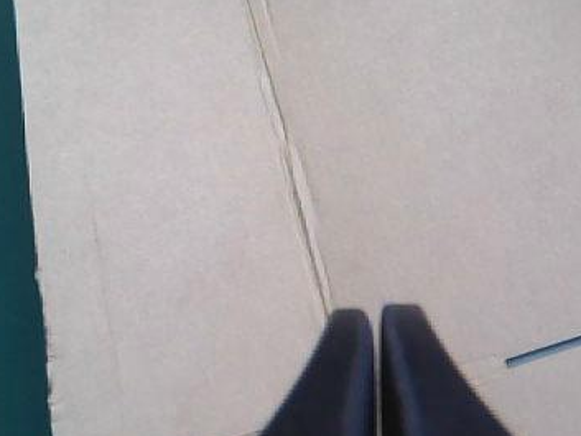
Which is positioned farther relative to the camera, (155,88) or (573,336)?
(155,88)

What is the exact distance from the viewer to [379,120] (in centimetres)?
33.3

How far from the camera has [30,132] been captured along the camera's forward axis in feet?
1.029

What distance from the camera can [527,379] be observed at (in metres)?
0.284

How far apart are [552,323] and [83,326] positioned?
6.40 inches

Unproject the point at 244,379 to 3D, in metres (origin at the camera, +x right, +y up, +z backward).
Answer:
(-0.016, -0.056, -0.292)

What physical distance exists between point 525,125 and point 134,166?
0.154 meters

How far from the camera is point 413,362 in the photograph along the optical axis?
98 mm

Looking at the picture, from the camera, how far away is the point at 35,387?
328 mm

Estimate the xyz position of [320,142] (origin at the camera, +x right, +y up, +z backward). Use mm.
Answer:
(12, 31, -336)

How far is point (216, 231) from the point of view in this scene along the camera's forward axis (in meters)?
0.315

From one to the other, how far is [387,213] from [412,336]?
216 millimetres

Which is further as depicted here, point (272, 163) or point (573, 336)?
point (272, 163)

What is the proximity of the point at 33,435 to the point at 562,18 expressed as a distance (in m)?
0.265

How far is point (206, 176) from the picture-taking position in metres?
0.325

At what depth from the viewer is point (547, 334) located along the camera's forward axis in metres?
0.288

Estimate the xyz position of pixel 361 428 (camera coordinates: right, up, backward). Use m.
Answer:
(0.007, -0.022, -0.086)

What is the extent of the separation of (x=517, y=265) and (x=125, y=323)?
0.464ft

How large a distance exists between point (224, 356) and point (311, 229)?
6.1cm

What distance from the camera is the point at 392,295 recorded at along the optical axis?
0.307m
